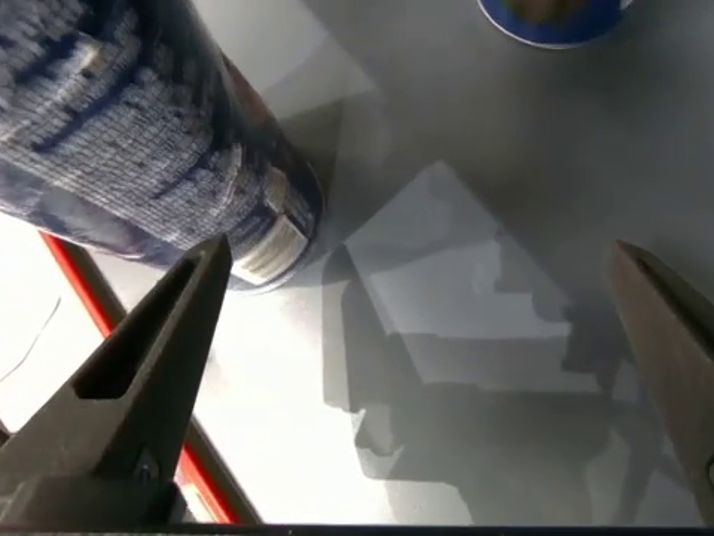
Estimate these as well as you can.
Q1. The spot at pixel column 258, row 143 is further than the spot at pixel column 155, row 24 by how much? I need it in cm. Answer in a sentence.
A1. Depth-wise, the spot at pixel column 258, row 143 exceeds the spot at pixel column 155, row 24 by 5.1 cm.

Q2. Along the viewing direction, how far away is the spot at pixel column 332, row 372? I need it in cm. Answer in a sentence.
A2. The depth of the spot at pixel column 332, row 372 is 18.8 cm.

Q3. Tell me the distance between the camera and the spot at pixel column 210, row 483. I need it in cm. Answer in a sentence.
A3. Relative to the camera, the spot at pixel column 210, row 483 sits at a depth of 18.8 cm.

Q4. which one is more distant the spot at pixel column 11, row 107 or the spot at pixel column 326, row 509
Answer in a sentence.
A4. Between the spot at pixel column 11, row 107 and the spot at pixel column 326, row 509, the one lying at greater depth is the spot at pixel column 326, row 509.

Q5. What distance is the spot at pixel column 98, row 408 from the camera at? I need it in cm. Answer in a sentence.
A5. The depth at the spot at pixel column 98, row 408 is 7.5 cm.

